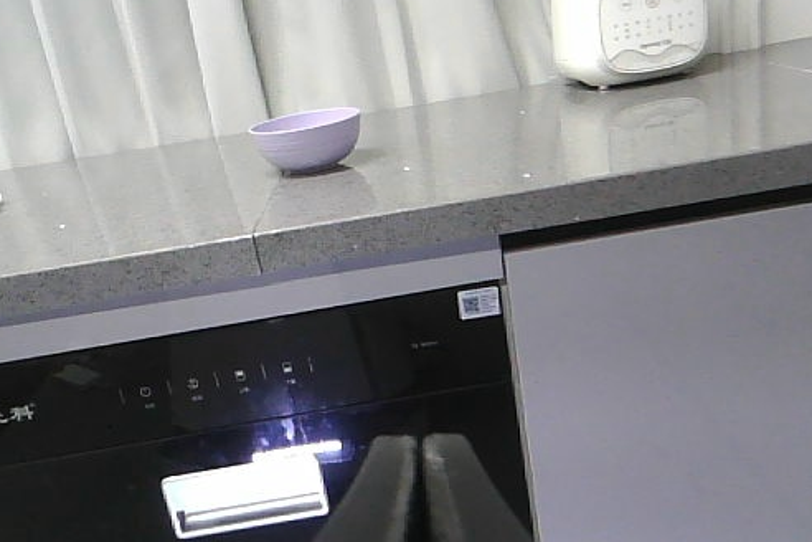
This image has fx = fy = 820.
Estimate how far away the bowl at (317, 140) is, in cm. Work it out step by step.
Real span ≈ 11.2 cm
Edge pixels: (260, 148), (357, 135)
Span in pixels = √((357 − 260)² + (148 − 135)²) = 98 px
Distance from the camera = focal length × real span / span in pixels = 820 × 11.2 / 98 = 93.7 cm
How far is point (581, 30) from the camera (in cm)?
115.0
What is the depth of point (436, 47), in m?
1.336
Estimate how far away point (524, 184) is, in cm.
76.7
